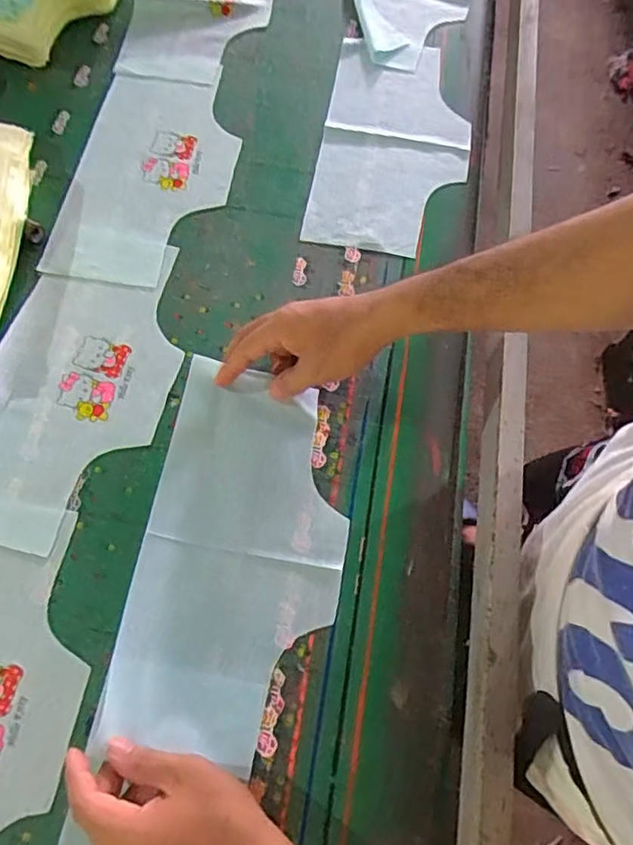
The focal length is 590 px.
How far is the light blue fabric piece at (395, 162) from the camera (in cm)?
66.8
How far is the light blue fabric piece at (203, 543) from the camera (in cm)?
49.0
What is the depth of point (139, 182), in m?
0.65
